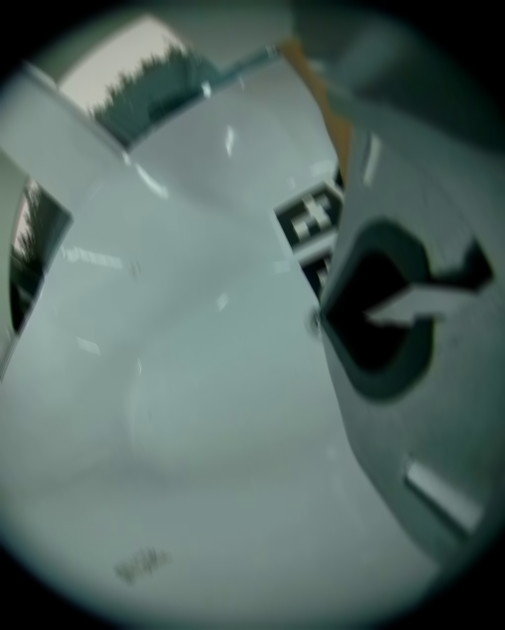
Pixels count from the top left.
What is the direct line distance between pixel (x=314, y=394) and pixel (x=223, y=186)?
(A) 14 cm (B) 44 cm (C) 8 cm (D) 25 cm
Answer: B
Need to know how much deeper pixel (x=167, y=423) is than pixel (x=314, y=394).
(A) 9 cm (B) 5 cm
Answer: A
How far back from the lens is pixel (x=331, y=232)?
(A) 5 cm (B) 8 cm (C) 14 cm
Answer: B
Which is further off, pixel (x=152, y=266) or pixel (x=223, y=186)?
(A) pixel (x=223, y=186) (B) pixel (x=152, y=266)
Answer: B
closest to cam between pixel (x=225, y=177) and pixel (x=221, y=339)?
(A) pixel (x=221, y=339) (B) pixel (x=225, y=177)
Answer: B
